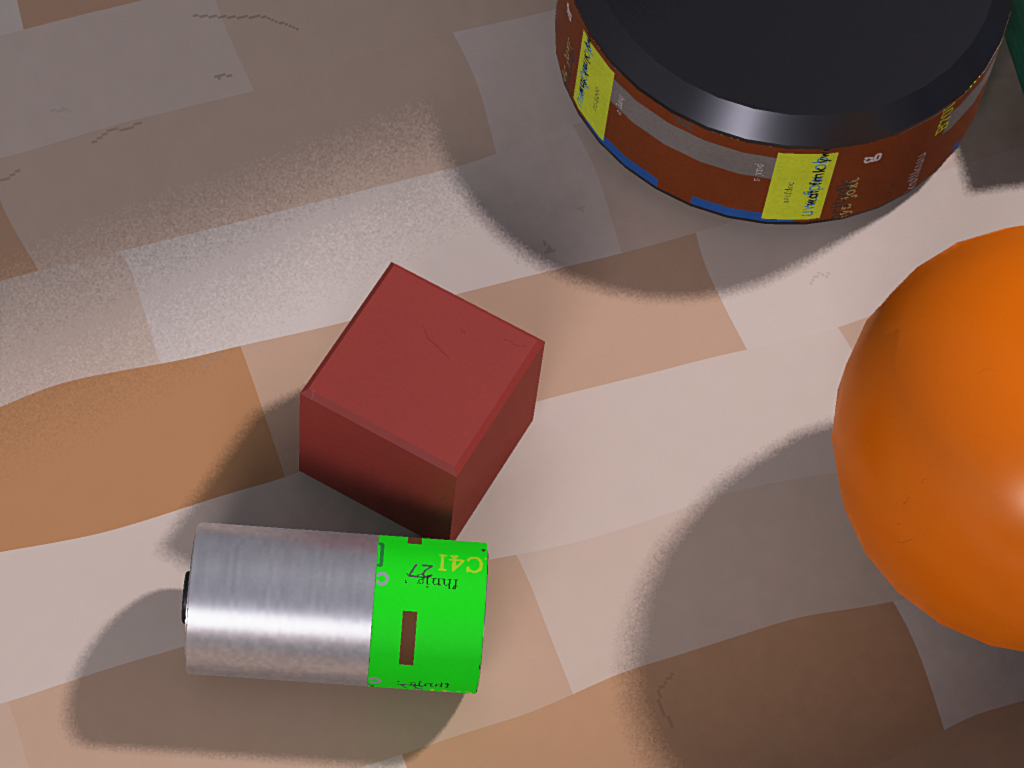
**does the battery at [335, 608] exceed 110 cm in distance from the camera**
No

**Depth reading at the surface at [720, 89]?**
54.8 cm

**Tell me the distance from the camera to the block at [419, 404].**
51.7 cm

